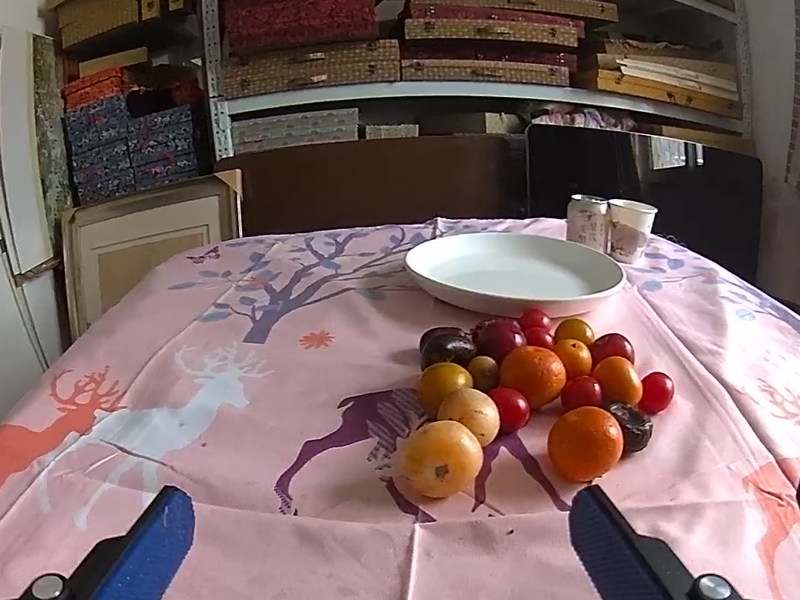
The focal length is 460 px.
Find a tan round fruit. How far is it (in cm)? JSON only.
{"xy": [439, 459], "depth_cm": 23.5}
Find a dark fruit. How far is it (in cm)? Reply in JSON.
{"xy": [633, 422], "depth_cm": 25.7}
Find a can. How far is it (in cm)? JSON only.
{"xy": [588, 227], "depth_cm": 58.1}
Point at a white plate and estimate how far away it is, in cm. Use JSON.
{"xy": [500, 274], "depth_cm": 54.6}
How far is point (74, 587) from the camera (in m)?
0.062
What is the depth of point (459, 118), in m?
1.308
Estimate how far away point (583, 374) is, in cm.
32.0
